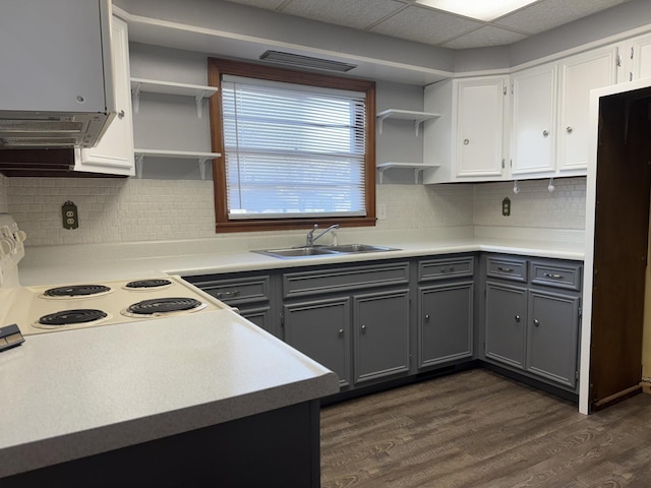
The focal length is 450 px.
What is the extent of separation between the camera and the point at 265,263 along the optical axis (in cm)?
241

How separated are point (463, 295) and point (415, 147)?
1.31 m

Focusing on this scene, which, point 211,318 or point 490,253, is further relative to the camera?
point 490,253

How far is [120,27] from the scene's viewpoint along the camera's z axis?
7.55ft

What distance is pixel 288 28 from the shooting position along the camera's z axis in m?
2.78

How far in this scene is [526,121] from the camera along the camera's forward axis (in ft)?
10.6

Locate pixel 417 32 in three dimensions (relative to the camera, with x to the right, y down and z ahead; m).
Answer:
(0.64, -1.47, 3.09)

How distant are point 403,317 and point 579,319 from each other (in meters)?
1.03

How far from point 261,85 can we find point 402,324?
73.9 inches

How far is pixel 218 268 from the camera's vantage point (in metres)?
2.28

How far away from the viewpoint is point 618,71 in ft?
8.84

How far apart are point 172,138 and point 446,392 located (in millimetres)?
2386

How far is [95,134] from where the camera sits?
104 cm

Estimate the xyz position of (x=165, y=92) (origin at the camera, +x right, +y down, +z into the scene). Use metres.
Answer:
(-0.98, -0.93, 2.73)

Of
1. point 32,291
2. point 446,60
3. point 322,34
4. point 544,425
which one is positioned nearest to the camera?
point 32,291

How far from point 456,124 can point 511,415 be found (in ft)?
6.96

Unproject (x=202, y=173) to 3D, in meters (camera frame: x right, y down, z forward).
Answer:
(-0.79, -0.46, 2.89)

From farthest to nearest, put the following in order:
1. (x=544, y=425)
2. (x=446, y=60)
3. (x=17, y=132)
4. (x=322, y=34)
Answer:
(x=446, y=60), (x=322, y=34), (x=544, y=425), (x=17, y=132)

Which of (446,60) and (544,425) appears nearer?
(544,425)

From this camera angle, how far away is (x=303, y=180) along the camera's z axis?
3.29 meters

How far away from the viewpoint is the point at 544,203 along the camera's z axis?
3473 millimetres

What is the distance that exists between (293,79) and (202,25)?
78 cm
